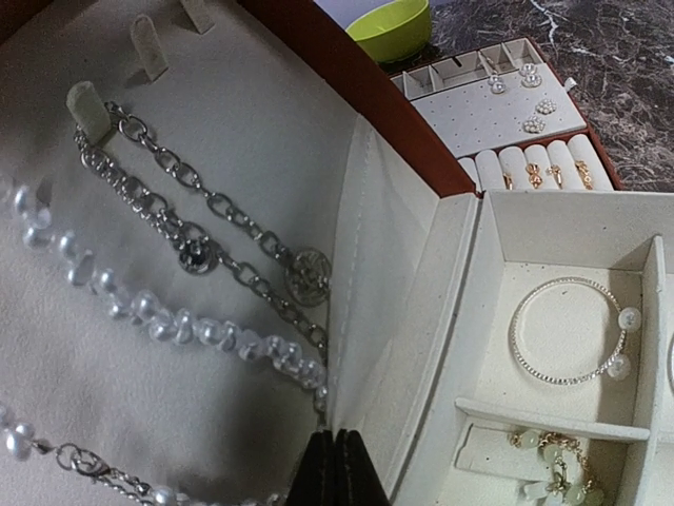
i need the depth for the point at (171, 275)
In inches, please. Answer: approx. 3.1 in
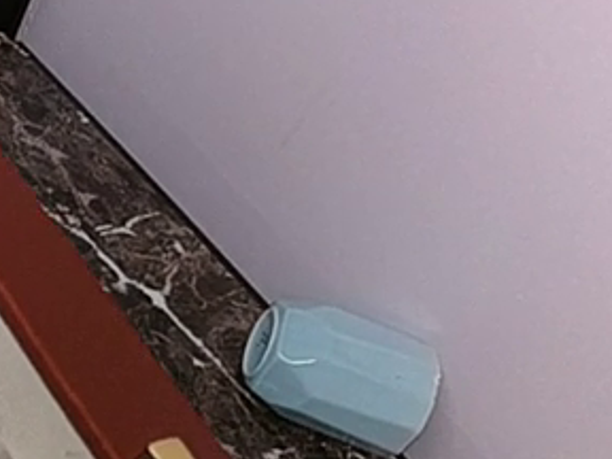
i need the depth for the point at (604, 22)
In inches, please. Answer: approx. 16.7 in
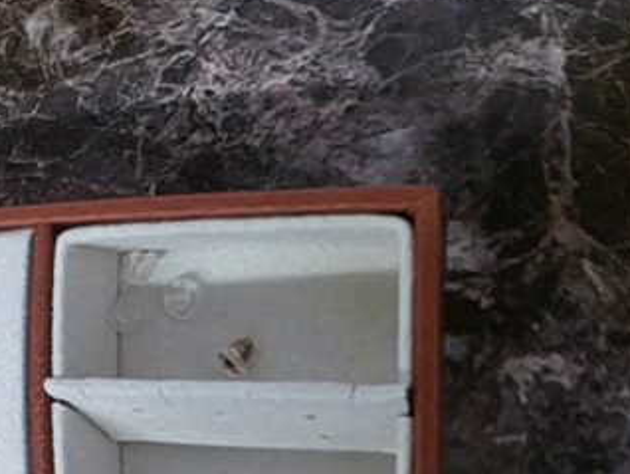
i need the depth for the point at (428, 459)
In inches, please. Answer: approx. 3.3 in
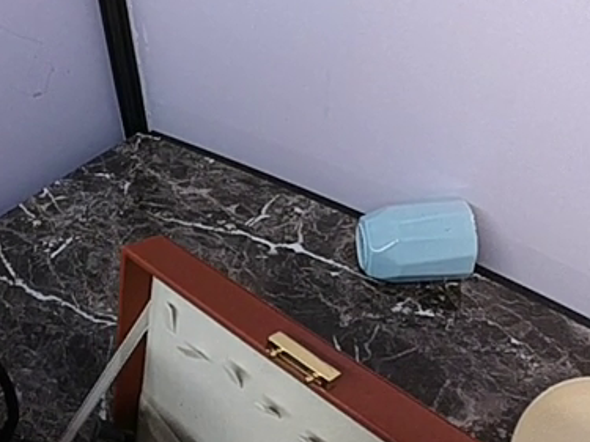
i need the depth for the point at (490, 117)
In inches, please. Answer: approx. 20.0 in
